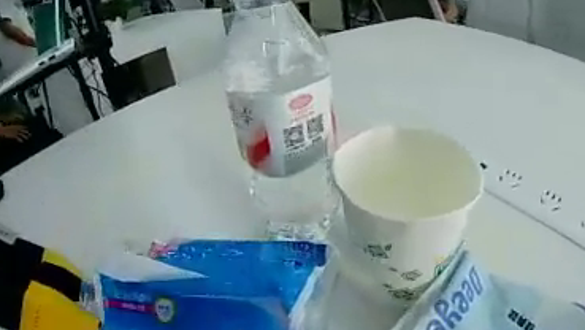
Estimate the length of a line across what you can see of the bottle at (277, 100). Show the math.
True size ≈ 5.9 cm
Edges: (229, 106), (331, 95)
Size in the image = sqrt((331 - 229)^2 + (106 - 95)^2) = 103 px
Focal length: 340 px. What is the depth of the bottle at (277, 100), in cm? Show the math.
Distance = focal length * true size / size in the image = 340 * 5.9 / 103 = 19.5 cm
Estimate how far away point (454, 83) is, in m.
0.43
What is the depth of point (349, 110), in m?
0.40
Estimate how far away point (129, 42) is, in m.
1.77
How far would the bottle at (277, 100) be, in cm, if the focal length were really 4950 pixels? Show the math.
Distance = focal length * true size / size in the image = 4950 * 5.9 / 103 = 283.5 cm
